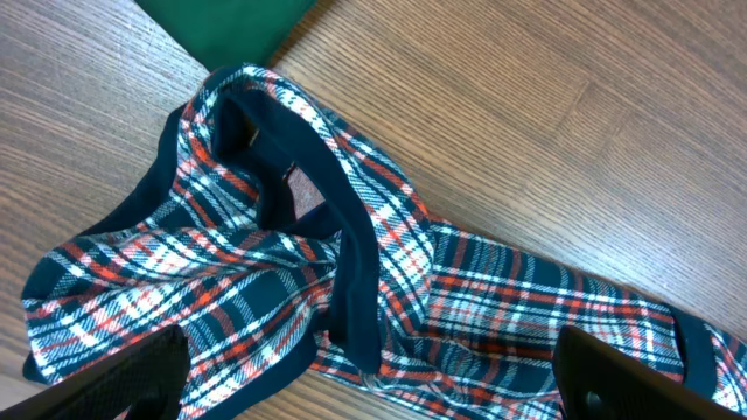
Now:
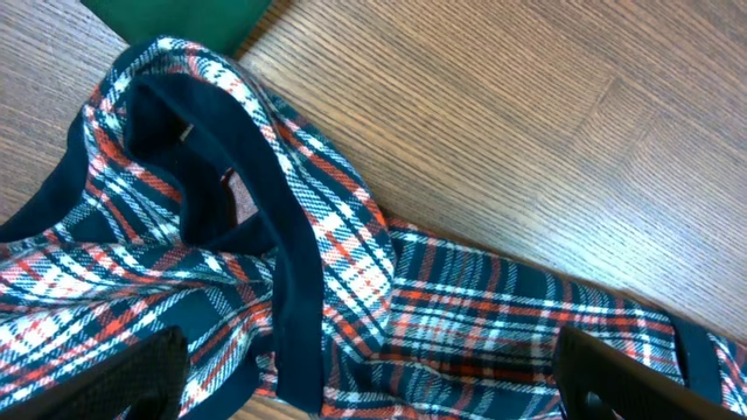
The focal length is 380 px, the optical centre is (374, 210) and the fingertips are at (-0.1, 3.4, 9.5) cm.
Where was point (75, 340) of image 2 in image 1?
[174, 308]
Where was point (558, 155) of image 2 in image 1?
[543, 148]
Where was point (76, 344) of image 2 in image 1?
[174, 313]
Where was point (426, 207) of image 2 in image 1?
[429, 192]
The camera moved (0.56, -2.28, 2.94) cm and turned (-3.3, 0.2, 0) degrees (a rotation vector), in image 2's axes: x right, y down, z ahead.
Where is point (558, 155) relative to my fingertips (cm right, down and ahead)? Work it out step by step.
Match in image 1: (543, 148)
Lens distortion: small
Corrected for the turn = (543, 148) rotated by (3.3, -0.2, 0) degrees = (543, 125)
Parallax in y = 125 - 155 = -30 px
Pixels from centre = 125 - 210 = -85 px
Depth = (focal length * move down - pixels from centre * move ahead) / parallax = (380 * (-2.28) - (-85) * 2.94) / (-30) = (-866.4 - (-249.9)) / (-30) = -616.5 / (-30) = 20.6 cm
Right of the camera = (x - centre x) * depth / focal length = (558 - 374) * 20.6 / 380 = 10.0 cm
Down from the camera = (y - centre y) * depth / focal length = (155 - 210) * 20.6 / 380 = -3.0 cm
Offset = (right, down, depth) - fingertips = (10.0, -3.0, 20.6) - (-0.1, 3.4, 9.5) = (10.1, -6.4, 11.1) cm
Would closing now pinch that exact spot? no
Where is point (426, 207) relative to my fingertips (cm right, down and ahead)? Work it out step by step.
Match in image 1: (429, 192)
Lens distortion: small
Corrected for the turn = (429, 192) rotated by (3.3, -0.2, 0) degrees = (428, 170)
Parallax in y = 170 - 207 = -37 px
Pixels from centre = 170 - 210 = -40 px
Depth = (focal length * move down - pixels from centre * move ahead) / parallax = (380 * (-2.28) - (-40) * 2.94) / (-37) = (-866.4 - (-117.6)) / (-37) = -748.8 / (-37) = 20.2 cm
Right of the camera = (x - centre x) * depth / focal length = (426 - 374) * 20.2 / 380 = 2.8 cm
Down from the camera = (y - centre y) * depth / focal length = (207 - 210) * 20.2 / 380 = -0.2 cm
Offset = (right, down, depth) - fingertips = (2.8, -0.2, 20.2) - (-0.1, 3.4, 9.5) = (2.9, -3.6, 10.7) cm
Would closing now pinch that exact spot? no
